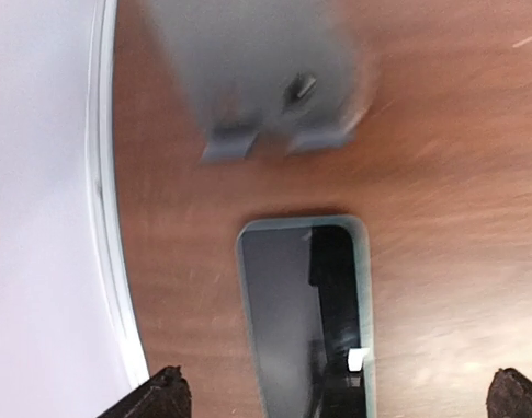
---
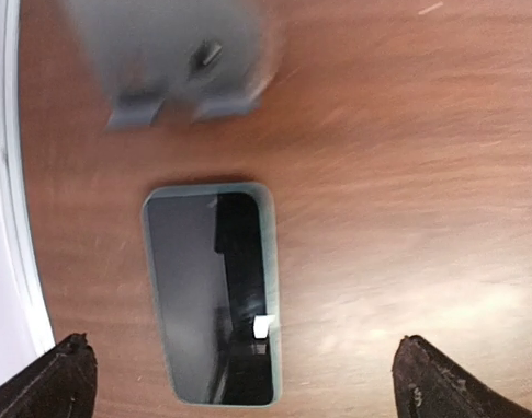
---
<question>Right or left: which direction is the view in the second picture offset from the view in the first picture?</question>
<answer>Right.</answer>
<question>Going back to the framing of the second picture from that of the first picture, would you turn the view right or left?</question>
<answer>Right.</answer>
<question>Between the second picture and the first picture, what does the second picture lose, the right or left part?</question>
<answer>Left.</answer>
